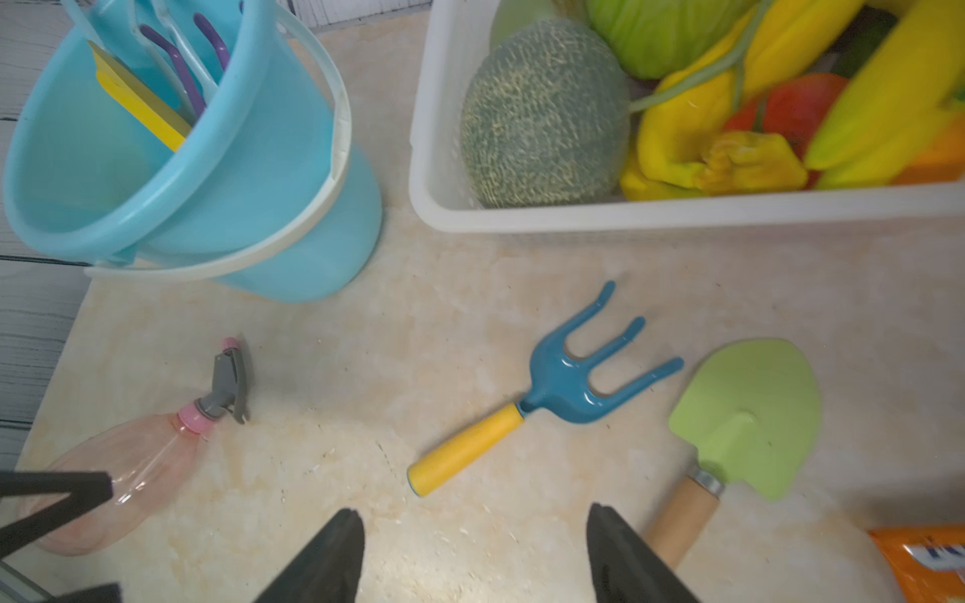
Which side should I shove the green trowel from, left or right, so it slides out of the frame across the more distant side edge?
=> Right.
Should a person facing the camera turn left to look at the green trowel?
=> Yes.
